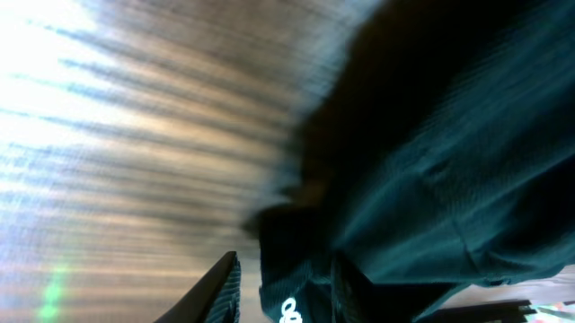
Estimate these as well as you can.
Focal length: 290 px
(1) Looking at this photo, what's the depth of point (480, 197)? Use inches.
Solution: approximately 2.9 in
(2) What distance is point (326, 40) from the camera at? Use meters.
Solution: approximately 0.049 m
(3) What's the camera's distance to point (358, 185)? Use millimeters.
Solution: approximately 68 mm
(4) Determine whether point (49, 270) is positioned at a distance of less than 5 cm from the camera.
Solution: no
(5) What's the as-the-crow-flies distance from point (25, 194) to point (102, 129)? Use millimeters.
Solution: approximately 29 mm
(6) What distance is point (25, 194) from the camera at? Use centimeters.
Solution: approximately 6.5 cm
